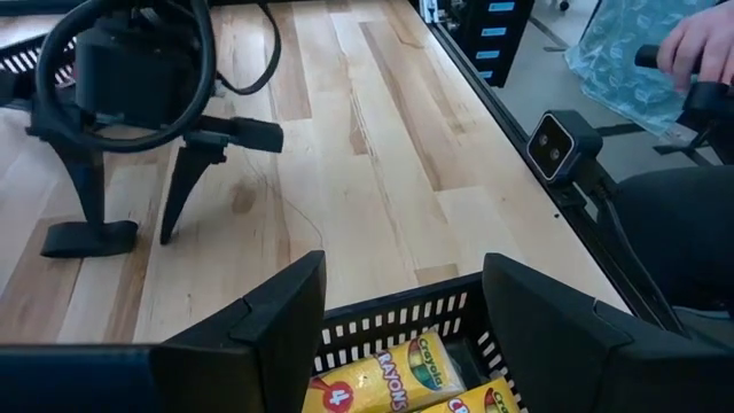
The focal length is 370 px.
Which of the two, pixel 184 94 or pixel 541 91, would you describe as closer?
pixel 184 94

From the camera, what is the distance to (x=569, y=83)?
2.10 m

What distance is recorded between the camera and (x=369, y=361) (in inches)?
7.73

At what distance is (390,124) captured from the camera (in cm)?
37.2

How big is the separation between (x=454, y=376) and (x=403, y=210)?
136 mm

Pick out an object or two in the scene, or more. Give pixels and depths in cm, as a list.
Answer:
- black basket (396, 325): 19.8 cm

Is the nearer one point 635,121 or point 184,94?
point 184,94

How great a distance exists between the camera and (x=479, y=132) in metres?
0.37

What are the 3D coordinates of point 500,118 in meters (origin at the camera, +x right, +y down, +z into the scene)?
(0.136, -0.094, 0.384)

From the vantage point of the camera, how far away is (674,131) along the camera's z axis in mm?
1760

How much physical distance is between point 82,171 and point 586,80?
2.41 meters

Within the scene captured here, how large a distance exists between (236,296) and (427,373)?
131 millimetres

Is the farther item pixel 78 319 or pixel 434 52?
pixel 434 52

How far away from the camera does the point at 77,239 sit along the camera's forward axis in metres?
0.25

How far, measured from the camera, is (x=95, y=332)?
22.4cm

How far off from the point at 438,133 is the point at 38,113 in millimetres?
300

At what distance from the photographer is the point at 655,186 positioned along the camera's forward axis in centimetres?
74.9

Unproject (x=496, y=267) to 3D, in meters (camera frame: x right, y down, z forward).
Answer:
(0.033, 0.015, 0.097)
